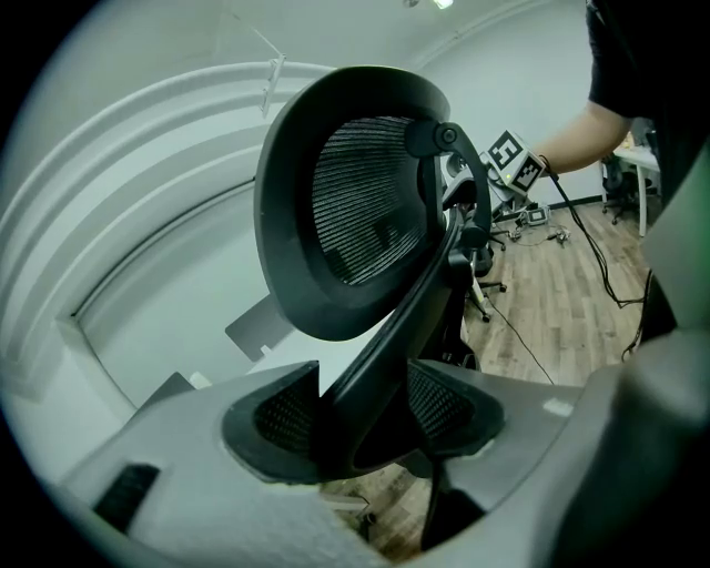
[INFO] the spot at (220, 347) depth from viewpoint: 34.2 inches.
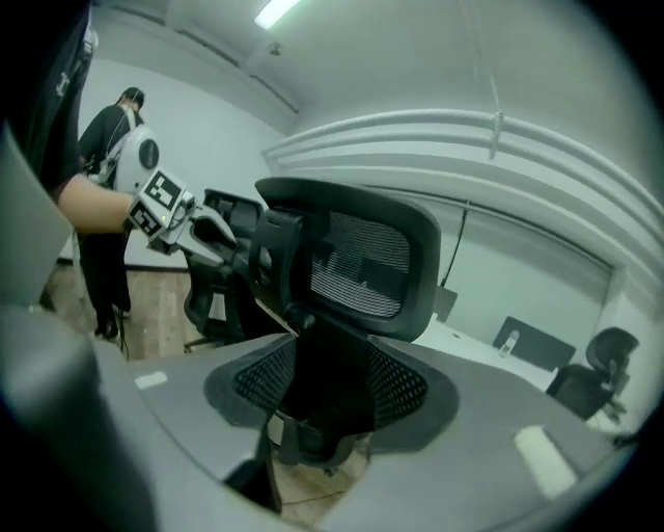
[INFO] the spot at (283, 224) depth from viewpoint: 5.7 inches.
